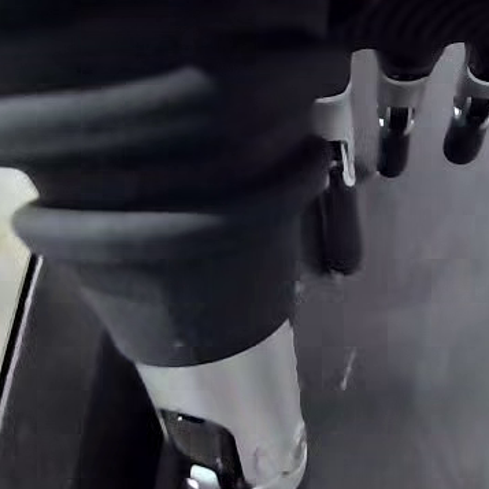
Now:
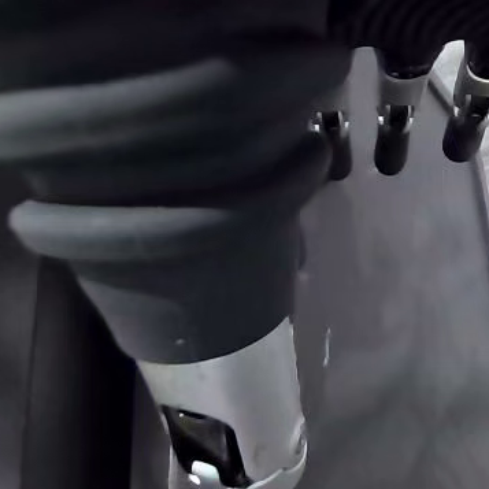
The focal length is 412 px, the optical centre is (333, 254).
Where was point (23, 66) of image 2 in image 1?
on the gripper
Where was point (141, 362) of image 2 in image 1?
on the gripper
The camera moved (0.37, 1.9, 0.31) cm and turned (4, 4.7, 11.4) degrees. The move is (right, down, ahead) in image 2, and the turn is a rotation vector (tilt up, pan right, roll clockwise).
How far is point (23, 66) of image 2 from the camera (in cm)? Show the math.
Same point in image 1: it moves with the camera, so can't triangulate
Depth by eye ≈ 4.3 cm
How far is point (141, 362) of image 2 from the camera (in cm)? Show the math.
Same point in image 1: it moves with the camera, so can't triangulate
Depth by eye ≈ 6.5 cm
